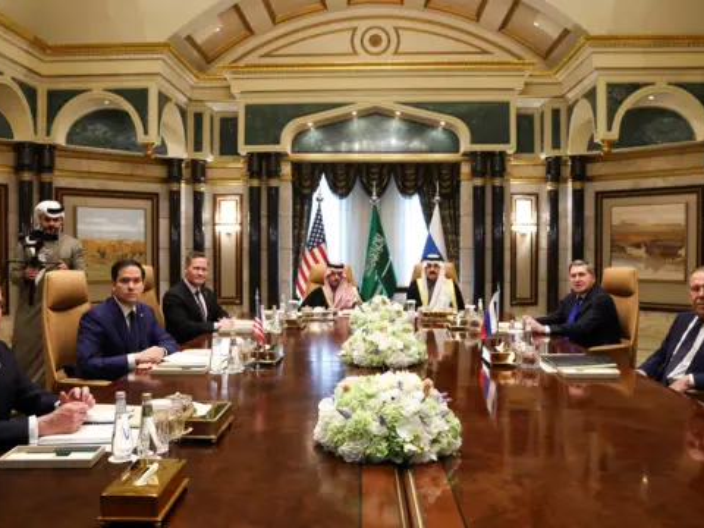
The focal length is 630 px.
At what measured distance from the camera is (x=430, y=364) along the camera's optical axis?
9.87 feet

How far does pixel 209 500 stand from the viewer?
1384mm

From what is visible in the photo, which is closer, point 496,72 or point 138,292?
point 138,292

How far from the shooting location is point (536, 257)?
31.3 ft

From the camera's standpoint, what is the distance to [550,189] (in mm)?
9273

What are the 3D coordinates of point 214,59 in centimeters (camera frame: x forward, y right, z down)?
(920, -202, -301)

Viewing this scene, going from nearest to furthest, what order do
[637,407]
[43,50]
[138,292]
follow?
[637,407], [138,292], [43,50]

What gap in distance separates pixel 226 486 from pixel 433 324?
3356 mm

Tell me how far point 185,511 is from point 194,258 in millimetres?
3573

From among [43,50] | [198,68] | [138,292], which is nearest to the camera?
[138,292]

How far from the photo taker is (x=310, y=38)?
30.0ft

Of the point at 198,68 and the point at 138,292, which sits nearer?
the point at 138,292

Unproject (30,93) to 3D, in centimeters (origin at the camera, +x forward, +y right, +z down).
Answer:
(770, -400, -212)

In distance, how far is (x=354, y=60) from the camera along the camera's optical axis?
9.00 meters

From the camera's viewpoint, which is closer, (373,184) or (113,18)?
(113,18)

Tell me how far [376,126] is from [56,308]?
250 inches

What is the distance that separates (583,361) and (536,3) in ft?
21.0

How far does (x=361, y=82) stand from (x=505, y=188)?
2.49m

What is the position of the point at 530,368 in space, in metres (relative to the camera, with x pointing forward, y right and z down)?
(2.90, 0.81, 0.48)

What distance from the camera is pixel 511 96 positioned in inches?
339

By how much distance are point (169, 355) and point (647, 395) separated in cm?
224

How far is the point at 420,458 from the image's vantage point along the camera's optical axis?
64.0 inches

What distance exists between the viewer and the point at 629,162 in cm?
876
